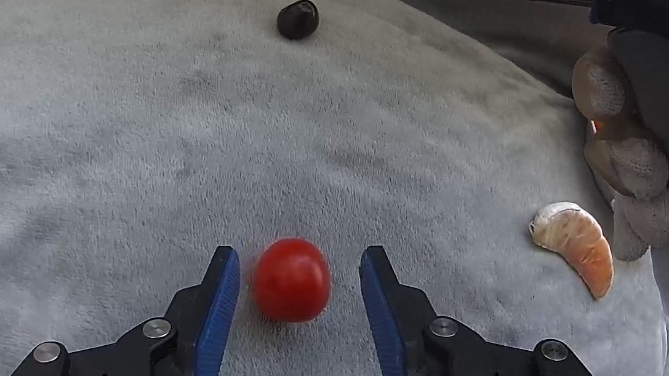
If this photo were flipped upside down, would the red tomato near column 292, row 284 appear above the dark round fruit near column 295, row 20?
Answer:
Yes.
If objects in the photo were listed from top to bottom, which of the dark round fruit near column 295, row 20 or the red tomato near column 292, row 284 would come later?
Answer:
The red tomato.
If this picture were projected onto a translucent screen, which side would the plush grey cushion near column 108, row 112 be on for someone watching from behind it: right or left?
Answer:
Right.
